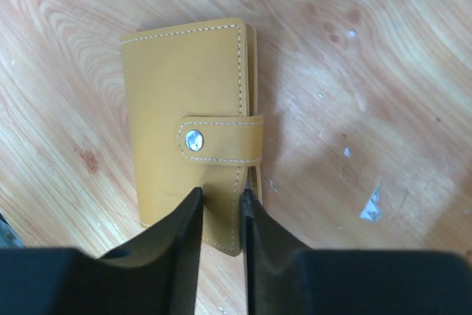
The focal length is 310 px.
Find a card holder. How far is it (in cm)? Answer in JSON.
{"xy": [189, 63], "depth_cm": 14.2}
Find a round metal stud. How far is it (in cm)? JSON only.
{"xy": [193, 138], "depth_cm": 14.7}
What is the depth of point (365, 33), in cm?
12.9
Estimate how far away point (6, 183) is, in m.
0.25
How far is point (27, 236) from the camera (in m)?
0.25
